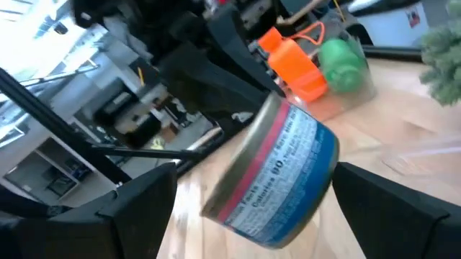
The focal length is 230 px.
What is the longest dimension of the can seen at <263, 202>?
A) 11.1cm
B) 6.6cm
B)

